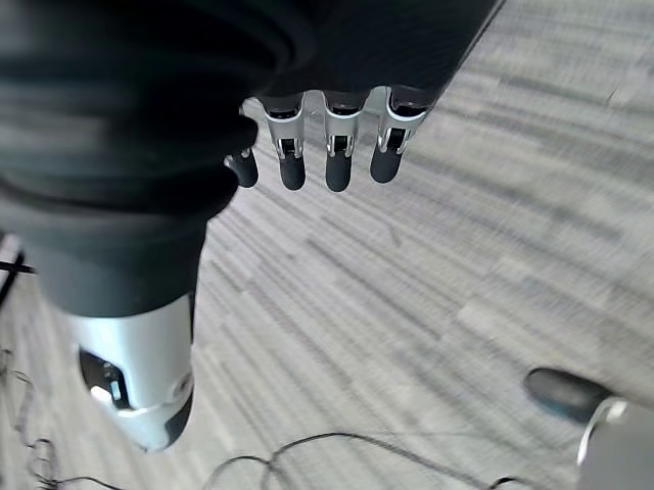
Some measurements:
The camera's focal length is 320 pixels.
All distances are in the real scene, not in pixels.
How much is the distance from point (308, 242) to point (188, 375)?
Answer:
The direct distance between point (308, 242) and point (188, 375) works out to 722 mm.
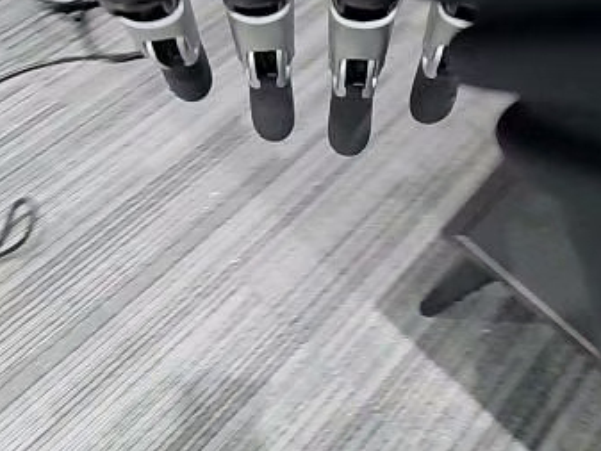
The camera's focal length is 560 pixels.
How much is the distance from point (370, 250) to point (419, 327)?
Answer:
The direct distance between point (370, 250) and point (419, 327) works out to 109 mm.
